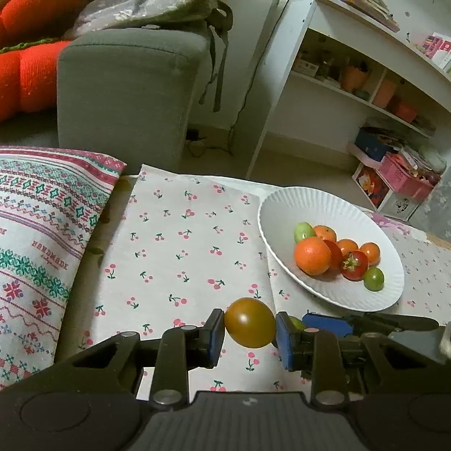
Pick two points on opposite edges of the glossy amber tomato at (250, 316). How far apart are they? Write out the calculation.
Actual span ~ 2.8 cm
Edge pixels: (250, 297), (250, 348)
Span in pixels = 348 - 297 = 51 px
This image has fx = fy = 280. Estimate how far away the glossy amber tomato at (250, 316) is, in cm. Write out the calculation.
Distance = focal length * actual span / span in pixels = 280 * 2.8 / 51 = 15.4 cm
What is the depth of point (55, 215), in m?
0.213
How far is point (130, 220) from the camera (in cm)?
30.5
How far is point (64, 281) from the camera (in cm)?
19.9
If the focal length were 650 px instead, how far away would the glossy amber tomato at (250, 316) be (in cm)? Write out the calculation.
Distance = focal length * actual span / span in pixels = 650 * 2.8 / 51 = 35.7 cm
